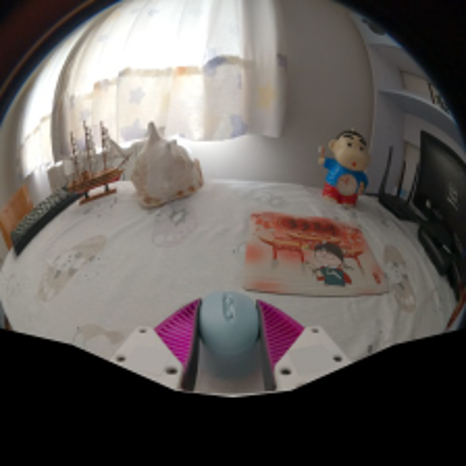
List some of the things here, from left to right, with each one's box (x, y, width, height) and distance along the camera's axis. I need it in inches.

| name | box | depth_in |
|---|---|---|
| wooden model ship | [67, 123, 64, 81] | 13.7 |
| white conch shell | [131, 123, 73, 85] | 13.9 |
| red mouse pad | [243, 212, 146, 83] | 11.1 |
| cartoon boy figurine | [314, 243, 38, 44] | 10.0 |
| cartoon boy figurine | [318, 129, 52, 77] | 15.9 |

